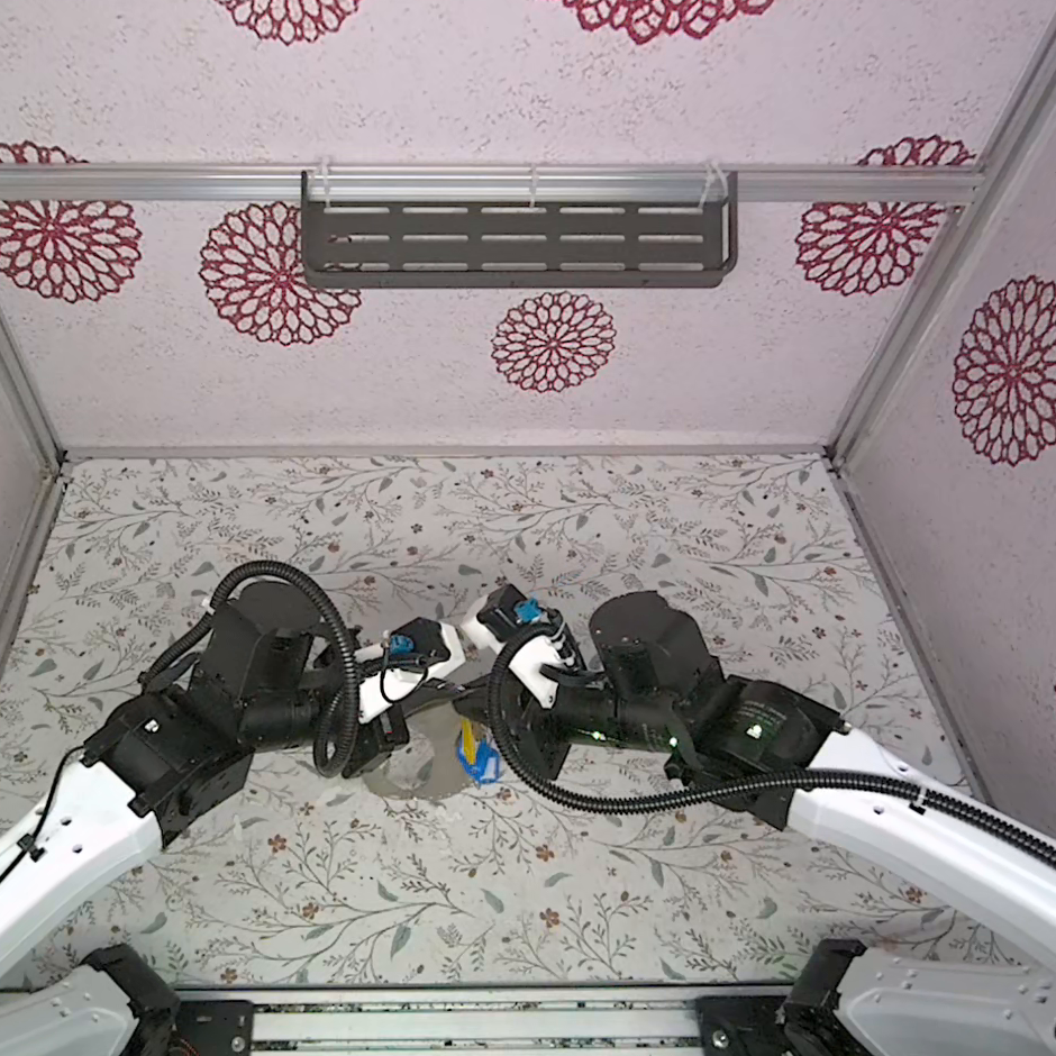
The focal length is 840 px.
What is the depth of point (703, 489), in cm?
119.5
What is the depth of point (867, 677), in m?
1.00
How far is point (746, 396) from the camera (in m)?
1.22
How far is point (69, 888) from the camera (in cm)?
47.4
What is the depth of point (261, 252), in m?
1.04
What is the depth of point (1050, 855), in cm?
44.6
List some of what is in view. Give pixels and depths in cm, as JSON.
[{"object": "aluminium base rail", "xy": [499, 1048], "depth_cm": 76.9}]
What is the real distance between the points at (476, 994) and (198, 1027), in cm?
25.9
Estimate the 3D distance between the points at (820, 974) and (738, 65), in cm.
86.4
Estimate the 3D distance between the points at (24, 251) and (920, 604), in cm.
124.2
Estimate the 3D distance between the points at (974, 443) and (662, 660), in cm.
71.8
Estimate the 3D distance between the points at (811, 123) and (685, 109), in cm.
14.2
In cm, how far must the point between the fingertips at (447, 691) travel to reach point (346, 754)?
10.6
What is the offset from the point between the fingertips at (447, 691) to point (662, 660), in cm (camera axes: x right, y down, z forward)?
13.3, -5.0, -15.7
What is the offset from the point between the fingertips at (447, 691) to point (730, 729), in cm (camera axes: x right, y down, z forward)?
17.6, -0.6, -16.2
